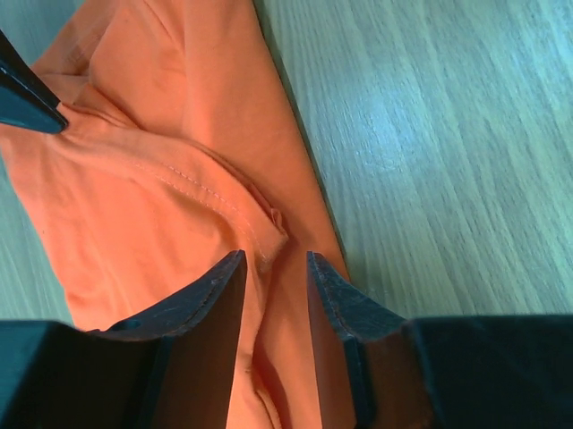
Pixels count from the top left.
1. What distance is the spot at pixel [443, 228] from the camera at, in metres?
0.139 metres
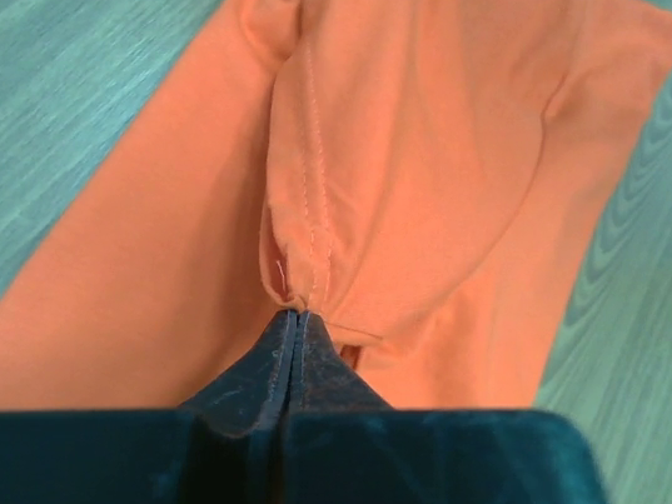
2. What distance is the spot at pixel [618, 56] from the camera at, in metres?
0.264 metres
